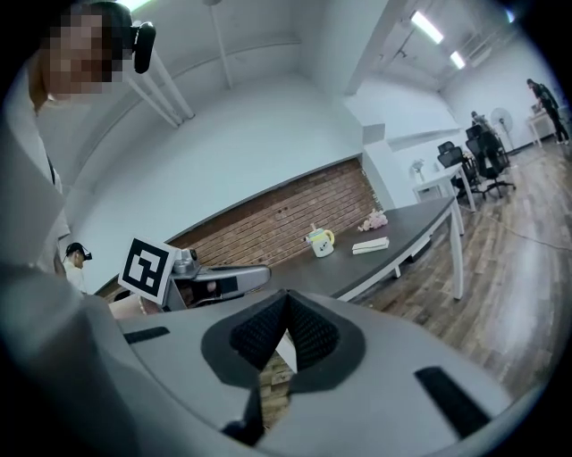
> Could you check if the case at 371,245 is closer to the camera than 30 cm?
No.
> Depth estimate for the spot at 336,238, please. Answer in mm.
Around 1076 mm.
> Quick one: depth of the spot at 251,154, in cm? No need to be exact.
Estimated at 123 cm.
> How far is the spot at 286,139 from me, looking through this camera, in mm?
I'd say 1271 mm.
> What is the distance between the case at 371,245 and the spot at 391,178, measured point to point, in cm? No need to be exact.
Roughly 125 cm.
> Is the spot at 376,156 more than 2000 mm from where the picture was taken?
No.
